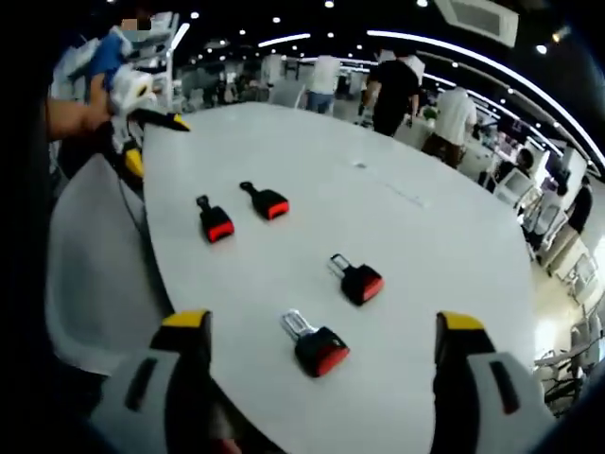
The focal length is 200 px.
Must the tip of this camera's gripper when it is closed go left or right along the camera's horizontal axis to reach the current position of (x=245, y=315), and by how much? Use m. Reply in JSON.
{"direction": "left", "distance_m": 0.092}

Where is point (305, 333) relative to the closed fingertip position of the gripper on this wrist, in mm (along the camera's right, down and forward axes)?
(-11, 73, 109)

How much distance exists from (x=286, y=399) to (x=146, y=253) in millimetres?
350

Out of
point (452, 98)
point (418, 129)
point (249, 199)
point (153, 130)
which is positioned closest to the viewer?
point (249, 199)

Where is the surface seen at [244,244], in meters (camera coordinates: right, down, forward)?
(-0.115, 0.026, 0.331)

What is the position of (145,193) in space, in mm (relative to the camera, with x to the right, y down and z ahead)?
(-452, -98, 399)

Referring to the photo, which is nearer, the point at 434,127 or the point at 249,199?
the point at 249,199

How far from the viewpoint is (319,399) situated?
6.72 inches

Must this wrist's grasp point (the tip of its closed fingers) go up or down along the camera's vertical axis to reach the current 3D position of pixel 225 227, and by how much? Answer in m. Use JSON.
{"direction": "up", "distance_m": 0.065}

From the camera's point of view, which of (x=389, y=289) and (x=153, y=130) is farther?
(x=153, y=130)

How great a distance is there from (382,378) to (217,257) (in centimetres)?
30.6

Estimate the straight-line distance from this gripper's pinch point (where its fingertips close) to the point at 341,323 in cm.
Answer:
14.8

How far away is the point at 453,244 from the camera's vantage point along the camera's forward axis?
1.365 ft

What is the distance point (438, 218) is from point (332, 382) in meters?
0.500

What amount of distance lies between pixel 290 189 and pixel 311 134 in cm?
50.4

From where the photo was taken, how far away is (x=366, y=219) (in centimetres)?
43.0

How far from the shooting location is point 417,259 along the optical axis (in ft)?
1.184

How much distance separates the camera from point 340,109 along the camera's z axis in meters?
3.886

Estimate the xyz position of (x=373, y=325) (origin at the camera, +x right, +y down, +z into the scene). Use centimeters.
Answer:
(9.0, 13.8, 25.2)

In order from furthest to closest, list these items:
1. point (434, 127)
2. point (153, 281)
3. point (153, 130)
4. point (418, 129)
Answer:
point (418, 129), point (434, 127), point (153, 130), point (153, 281)

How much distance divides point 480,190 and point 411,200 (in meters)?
0.714

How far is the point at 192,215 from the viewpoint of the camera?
36.6 centimetres

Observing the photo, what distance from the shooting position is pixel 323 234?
378mm

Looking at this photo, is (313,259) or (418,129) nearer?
(313,259)

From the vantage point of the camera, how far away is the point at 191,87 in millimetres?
3027

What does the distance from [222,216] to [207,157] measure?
1.239ft

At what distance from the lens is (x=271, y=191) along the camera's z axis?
408 mm
